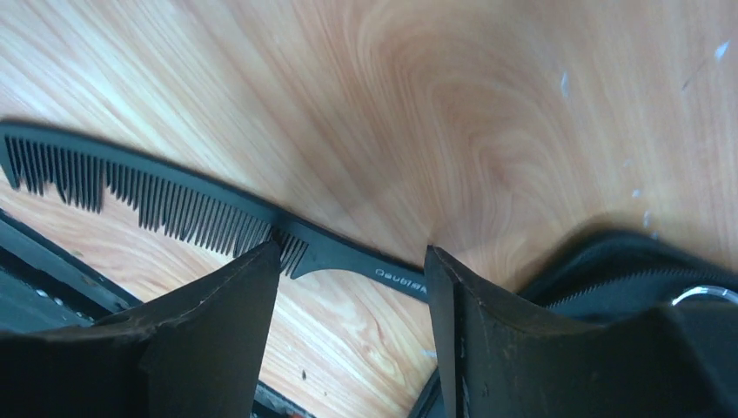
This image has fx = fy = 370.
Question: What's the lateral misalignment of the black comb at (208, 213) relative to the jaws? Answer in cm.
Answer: 5.4 centimetres to the left

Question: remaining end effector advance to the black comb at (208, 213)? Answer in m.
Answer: approx. 0.007 metres

